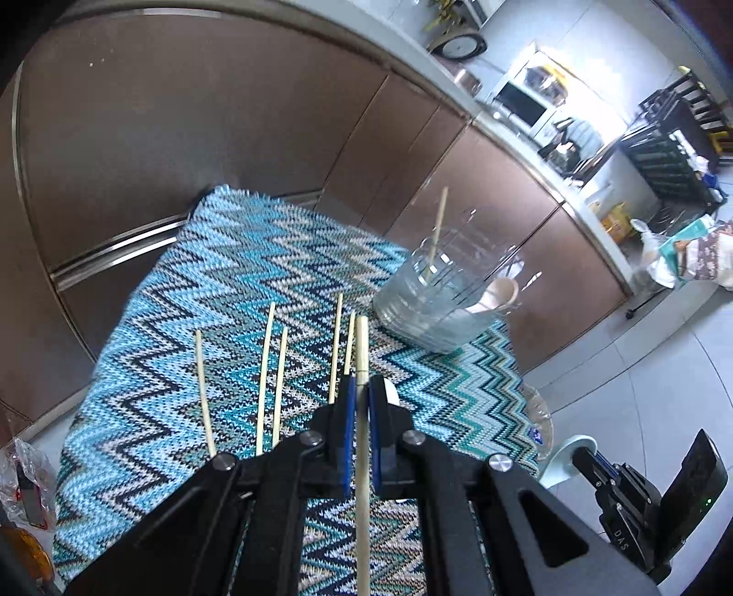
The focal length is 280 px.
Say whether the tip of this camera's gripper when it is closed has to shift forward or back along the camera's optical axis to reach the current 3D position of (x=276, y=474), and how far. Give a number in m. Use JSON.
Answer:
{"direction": "back", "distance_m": 0.071}

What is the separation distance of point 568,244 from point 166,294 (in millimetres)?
1127

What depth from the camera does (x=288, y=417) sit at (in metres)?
0.237

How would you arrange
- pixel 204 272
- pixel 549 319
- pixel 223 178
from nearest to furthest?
pixel 204 272
pixel 223 178
pixel 549 319

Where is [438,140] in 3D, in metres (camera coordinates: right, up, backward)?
(0.254, 0.563, -0.801)

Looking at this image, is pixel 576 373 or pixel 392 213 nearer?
pixel 576 373

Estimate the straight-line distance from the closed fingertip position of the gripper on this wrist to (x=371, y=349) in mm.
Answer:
209

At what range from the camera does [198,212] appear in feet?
1.115

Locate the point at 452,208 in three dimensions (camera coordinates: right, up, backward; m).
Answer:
(0.350, 0.393, -1.015)

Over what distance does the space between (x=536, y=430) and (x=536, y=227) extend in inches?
28.10

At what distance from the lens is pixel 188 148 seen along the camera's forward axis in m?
0.267

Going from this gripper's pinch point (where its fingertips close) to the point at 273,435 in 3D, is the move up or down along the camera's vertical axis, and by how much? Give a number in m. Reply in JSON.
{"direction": "down", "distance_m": 0.076}

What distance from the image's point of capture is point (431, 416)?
1.030ft

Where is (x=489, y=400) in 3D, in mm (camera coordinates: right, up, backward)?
(192, -138, -381)

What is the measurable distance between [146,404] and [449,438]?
0.324m

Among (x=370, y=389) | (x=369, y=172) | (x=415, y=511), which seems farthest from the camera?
(x=369, y=172)

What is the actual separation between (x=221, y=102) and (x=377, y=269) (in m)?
0.330

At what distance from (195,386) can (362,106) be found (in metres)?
0.529

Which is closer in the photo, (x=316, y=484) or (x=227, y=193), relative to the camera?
(x=316, y=484)

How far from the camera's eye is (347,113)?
42.8 cm

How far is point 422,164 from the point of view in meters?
0.885

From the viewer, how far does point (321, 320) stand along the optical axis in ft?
1.054

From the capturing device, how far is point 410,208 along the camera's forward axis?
1.115m

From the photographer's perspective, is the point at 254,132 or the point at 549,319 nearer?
the point at 254,132

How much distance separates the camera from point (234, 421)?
0.211m

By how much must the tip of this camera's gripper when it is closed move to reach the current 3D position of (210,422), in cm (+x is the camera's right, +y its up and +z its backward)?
(-12.9, -6.2, -6.9)

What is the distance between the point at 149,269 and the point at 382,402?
1.453ft
